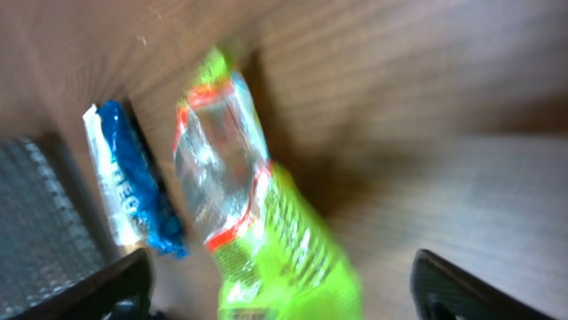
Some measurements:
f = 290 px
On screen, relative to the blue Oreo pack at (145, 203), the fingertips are lower.
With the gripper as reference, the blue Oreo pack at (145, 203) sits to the left.
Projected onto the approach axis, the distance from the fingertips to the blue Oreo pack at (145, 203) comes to 8 inches.
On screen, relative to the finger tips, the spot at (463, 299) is lower.
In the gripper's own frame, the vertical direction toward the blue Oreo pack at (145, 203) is down.
